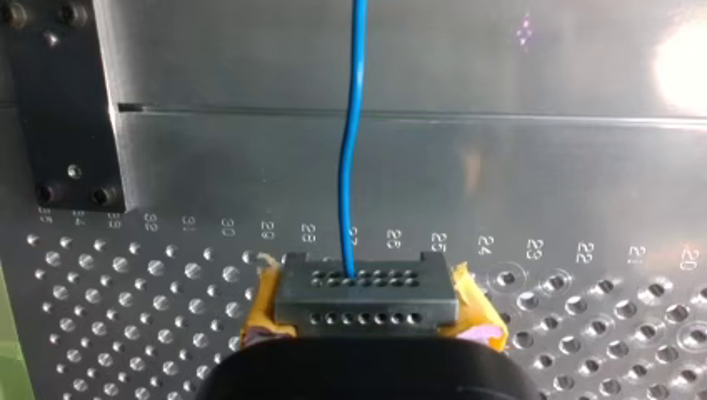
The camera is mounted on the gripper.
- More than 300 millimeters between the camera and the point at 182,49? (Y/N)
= N
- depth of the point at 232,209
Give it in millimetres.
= 237
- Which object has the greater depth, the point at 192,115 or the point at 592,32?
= point at 192,115
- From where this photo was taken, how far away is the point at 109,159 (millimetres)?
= 236
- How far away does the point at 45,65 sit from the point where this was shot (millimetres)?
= 227
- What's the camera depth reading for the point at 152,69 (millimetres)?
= 222
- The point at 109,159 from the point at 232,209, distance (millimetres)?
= 62
